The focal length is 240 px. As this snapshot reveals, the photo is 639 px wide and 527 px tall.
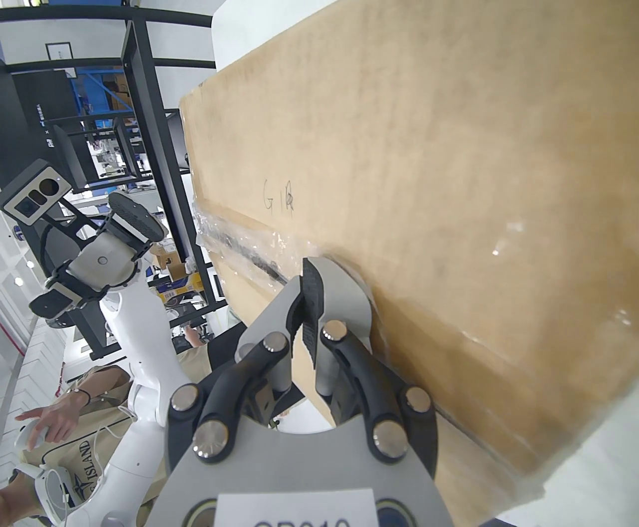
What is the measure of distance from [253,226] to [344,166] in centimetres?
9.3

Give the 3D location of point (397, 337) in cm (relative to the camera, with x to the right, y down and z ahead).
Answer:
(3.3, 3.2, 10.0)

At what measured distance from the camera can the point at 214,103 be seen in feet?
0.524

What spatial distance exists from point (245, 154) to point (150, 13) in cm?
67.1

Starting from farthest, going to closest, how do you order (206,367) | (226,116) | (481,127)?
(206,367), (226,116), (481,127)

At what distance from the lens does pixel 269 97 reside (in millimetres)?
112

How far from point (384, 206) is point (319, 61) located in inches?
2.29

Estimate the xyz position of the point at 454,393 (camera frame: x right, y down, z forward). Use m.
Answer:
(0.050, 0.048, 0.086)

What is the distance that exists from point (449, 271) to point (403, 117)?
4.7cm

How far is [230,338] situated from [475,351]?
841mm

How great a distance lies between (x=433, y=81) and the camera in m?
0.058

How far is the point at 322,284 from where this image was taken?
3.72 inches

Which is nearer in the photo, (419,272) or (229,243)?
(419,272)

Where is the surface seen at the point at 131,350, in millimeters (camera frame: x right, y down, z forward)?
(-310, 148, 391)

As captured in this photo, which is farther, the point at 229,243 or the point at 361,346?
the point at 229,243

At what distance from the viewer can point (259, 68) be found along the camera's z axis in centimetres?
11.1

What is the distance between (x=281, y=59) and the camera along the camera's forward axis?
0.098 metres

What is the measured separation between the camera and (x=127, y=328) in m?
0.372

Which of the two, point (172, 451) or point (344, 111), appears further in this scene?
point (344, 111)

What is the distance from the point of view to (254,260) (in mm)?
181

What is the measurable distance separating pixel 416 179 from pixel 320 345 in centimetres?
6.2

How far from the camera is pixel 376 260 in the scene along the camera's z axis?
95 mm

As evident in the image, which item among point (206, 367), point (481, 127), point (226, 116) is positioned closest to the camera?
point (481, 127)
